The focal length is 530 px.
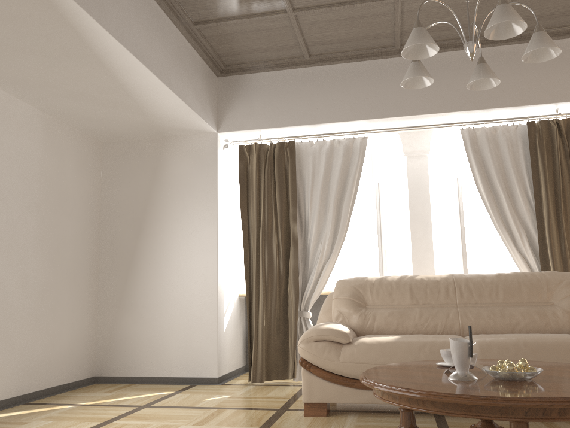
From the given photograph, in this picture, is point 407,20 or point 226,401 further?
point 407,20

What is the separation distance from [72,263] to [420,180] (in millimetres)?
3292

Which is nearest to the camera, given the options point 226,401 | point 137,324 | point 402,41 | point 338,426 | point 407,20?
point 338,426

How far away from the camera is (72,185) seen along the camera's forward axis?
4.73 m

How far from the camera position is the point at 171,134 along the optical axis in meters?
5.05

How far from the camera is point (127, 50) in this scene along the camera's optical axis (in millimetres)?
3356

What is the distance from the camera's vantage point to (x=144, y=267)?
16.3ft

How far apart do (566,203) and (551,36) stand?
140 centimetres

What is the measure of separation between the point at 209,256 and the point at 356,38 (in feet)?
7.57

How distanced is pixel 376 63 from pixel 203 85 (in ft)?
5.16

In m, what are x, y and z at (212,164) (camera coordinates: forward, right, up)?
(4.99, -0.69, 0.46)

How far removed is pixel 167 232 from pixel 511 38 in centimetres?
348

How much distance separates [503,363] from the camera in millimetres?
2110

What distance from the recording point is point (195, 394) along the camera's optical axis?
4.19m

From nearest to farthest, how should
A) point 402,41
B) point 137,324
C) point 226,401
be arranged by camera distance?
point 226,401
point 402,41
point 137,324

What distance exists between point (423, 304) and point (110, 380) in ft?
9.63

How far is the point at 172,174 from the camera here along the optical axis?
505 centimetres

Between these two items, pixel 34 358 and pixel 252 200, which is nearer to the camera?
pixel 34 358

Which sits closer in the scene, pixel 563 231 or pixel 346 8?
pixel 346 8

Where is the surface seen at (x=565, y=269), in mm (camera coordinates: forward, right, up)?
(4276, 2256, -443)

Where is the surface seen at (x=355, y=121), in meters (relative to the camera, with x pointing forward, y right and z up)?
(4.78, 0.63, 0.83)

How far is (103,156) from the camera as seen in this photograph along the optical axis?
524 cm

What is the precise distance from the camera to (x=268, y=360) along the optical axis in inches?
187
